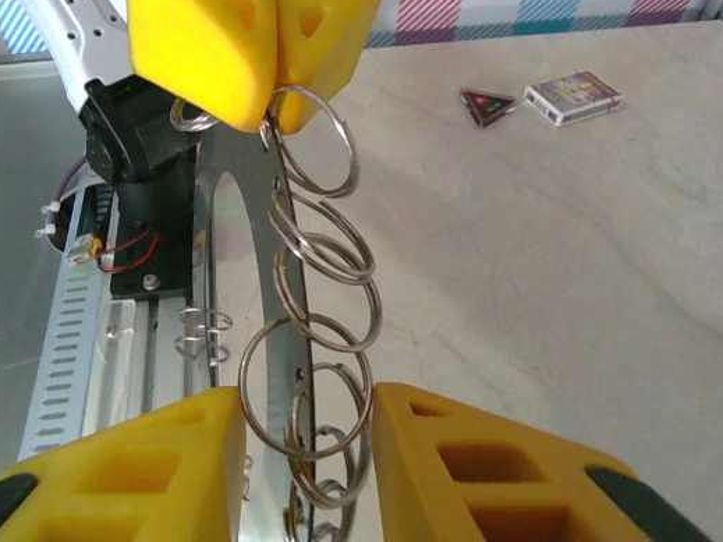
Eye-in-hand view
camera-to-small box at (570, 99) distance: 0.60 meters
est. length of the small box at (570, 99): 0.09 meters
